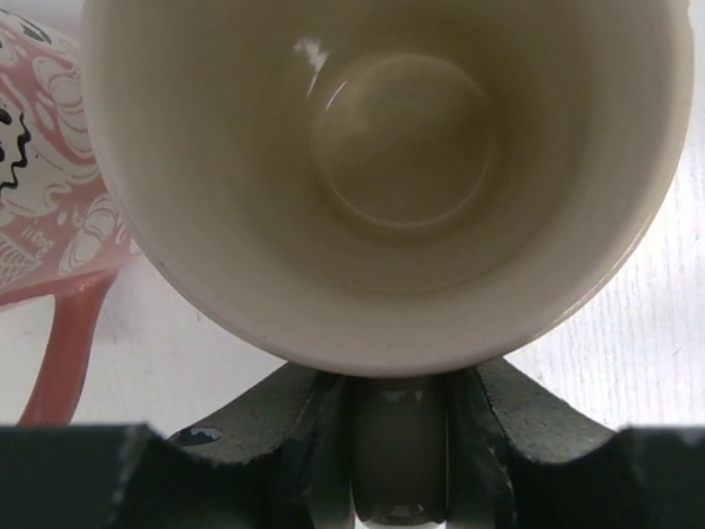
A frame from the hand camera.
Seen from the camera, the spot at pixel x=678, y=112 lies at a depth of 0.081 m.
Seen from the camera, the spot at pixel x=668, y=90 lies at a depth of 0.082 m.
Seen from the camera, the spot at pixel x=324, y=149 lies at a depth of 0.160 m.
Seen from the camera, the spot at pixel x=150, y=331 lies at a depth of 0.256 m.
In this image, the depth of the spot at pixel x=562, y=526 is roughly 0.050 m.
The distance from the camera to the spot at pixel x=489, y=371 is 0.098 m.
The 3D distance between the spot at pixel x=668, y=90 and the spot at pixel x=302, y=391 comes to 0.070 m.
The vector from the spot at pixel x=150, y=331 to the spot at pixel x=489, y=371 has a length of 0.191 m.
